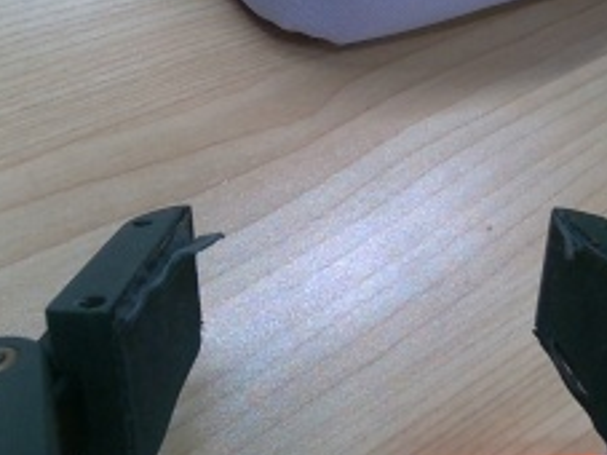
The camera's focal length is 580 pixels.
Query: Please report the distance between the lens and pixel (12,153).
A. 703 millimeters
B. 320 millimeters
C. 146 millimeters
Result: C. 146 millimeters
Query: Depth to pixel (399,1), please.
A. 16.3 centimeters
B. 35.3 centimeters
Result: A. 16.3 centimeters
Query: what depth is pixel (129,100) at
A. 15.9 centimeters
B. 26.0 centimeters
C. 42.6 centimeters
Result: A. 15.9 centimeters
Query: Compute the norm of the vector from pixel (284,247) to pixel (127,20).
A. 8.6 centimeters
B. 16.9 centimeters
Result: A. 8.6 centimeters
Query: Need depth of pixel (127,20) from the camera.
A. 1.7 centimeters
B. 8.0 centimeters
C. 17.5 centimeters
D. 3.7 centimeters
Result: C. 17.5 centimeters
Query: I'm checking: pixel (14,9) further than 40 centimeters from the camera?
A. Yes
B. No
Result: B. No
